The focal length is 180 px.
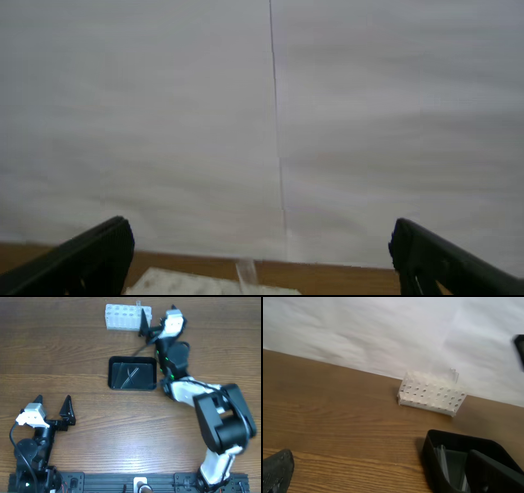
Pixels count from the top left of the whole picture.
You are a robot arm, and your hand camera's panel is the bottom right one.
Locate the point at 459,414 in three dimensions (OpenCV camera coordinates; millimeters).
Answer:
(210, 62, 585)

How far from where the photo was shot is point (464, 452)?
1.367ft

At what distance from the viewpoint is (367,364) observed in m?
0.626

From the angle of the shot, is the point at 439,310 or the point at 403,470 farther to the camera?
the point at 439,310

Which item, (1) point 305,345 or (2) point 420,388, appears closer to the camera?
(2) point 420,388

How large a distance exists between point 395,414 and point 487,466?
38.8 cm

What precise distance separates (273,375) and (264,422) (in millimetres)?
190

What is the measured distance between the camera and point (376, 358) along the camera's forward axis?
0.619m

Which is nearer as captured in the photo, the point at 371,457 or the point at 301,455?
the point at 301,455

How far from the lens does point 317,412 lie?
37.5cm

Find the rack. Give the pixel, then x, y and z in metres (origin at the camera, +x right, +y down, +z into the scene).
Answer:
(431,395), at (0.108, 0.001, 0.517)

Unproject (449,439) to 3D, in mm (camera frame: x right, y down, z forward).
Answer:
(121, 96, 392)

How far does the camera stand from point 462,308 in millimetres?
578

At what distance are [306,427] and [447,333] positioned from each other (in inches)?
20.64

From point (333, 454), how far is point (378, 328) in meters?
0.421

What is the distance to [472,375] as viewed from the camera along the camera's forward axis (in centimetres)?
71.5

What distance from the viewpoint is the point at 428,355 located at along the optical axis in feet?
2.105

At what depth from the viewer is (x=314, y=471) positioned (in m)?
0.259
